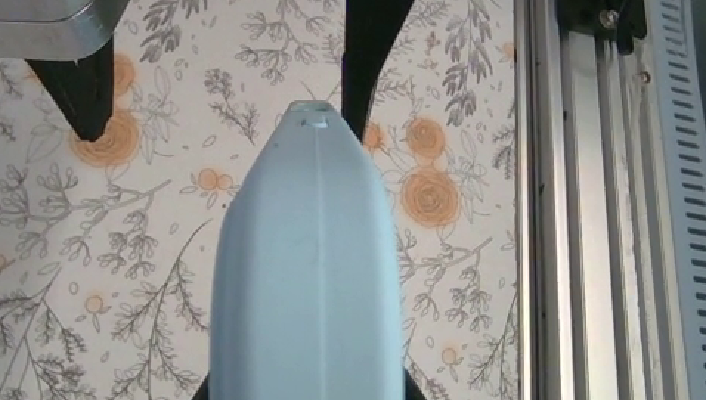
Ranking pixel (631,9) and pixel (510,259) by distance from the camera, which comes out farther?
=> pixel (631,9)
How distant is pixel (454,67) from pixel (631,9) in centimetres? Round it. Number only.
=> 15
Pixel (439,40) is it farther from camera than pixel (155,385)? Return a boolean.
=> true
